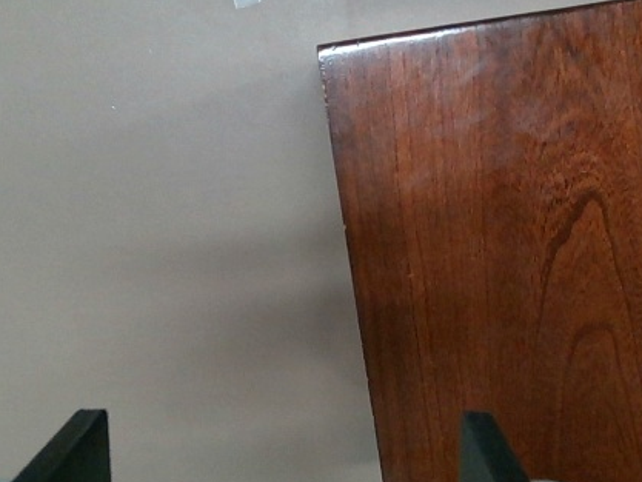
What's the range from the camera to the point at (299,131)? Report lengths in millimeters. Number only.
568
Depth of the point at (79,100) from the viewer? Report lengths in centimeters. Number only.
55.9
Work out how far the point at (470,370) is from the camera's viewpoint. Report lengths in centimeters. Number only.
40.1
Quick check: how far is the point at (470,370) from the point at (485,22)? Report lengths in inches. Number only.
8.8
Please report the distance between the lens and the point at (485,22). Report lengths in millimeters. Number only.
349
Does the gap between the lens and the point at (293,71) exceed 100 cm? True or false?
False.
